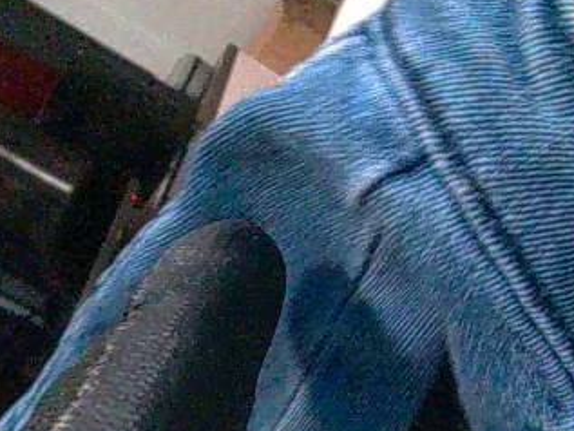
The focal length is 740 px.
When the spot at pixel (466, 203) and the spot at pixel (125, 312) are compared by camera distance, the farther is the spot at pixel (466, 203).
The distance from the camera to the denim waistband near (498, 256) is 106 millimetres.
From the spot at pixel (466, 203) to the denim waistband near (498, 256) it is 9 millimetres.
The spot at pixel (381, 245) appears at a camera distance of 124 millimetres.
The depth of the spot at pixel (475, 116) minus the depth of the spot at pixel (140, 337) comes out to 36 millimetres.
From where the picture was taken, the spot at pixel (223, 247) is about 89 millimetres away.
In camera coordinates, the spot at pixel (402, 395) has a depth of 118 millimetres.
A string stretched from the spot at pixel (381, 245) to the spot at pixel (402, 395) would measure 25 millimetres.
